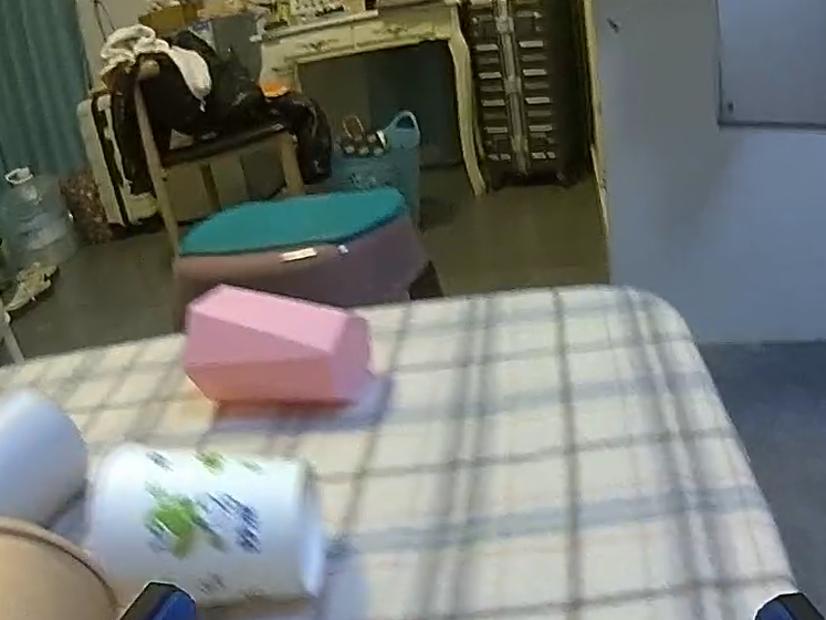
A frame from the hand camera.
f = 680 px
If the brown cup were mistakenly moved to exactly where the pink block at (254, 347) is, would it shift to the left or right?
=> right
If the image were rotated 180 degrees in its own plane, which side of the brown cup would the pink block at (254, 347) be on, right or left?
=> left
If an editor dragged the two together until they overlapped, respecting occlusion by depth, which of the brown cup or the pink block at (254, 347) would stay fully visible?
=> the brown cup
